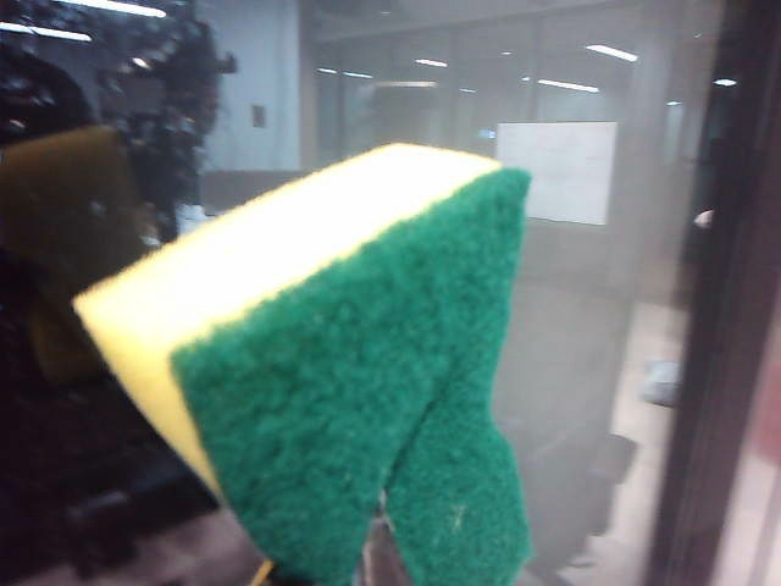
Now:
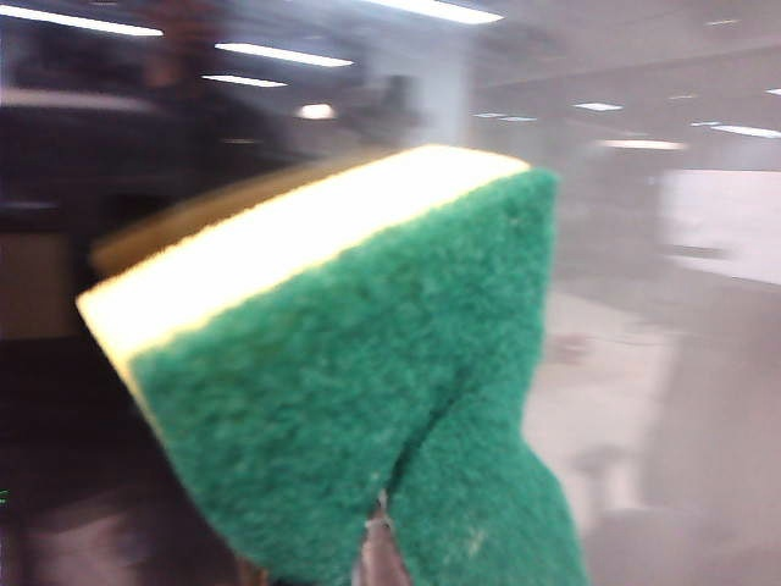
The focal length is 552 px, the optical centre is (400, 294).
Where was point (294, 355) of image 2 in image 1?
moved
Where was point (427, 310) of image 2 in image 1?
moved
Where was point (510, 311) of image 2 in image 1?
moved
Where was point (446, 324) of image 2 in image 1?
moved
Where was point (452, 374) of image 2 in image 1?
moved
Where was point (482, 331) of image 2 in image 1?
moved
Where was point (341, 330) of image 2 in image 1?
moved
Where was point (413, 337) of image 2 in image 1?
moved
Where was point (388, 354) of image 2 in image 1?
moved
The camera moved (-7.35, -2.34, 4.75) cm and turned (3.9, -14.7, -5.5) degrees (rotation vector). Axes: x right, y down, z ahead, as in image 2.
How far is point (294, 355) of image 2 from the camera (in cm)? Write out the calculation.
In image 1: it moved, so can't triangulate
Depth: about 7.2 cm
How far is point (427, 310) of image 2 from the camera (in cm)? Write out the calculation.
In image 1: it moved, so can't triangulate
Depth: about 8.1 cm
